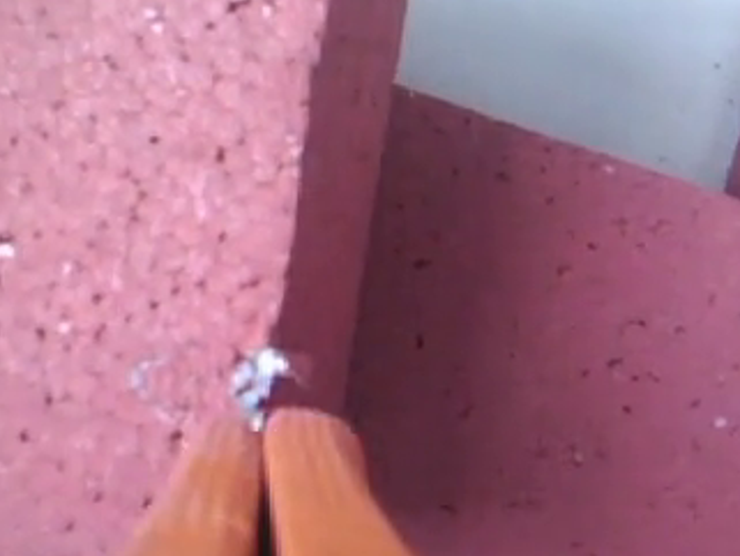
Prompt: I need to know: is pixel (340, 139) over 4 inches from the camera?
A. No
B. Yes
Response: B.

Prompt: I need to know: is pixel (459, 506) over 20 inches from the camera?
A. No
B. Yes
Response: A.

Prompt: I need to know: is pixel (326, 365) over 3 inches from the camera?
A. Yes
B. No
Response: A.

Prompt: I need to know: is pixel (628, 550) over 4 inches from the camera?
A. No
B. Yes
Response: B.

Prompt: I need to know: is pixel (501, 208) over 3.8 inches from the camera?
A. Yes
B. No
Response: A.

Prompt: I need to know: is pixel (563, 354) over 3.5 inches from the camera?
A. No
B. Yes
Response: B.

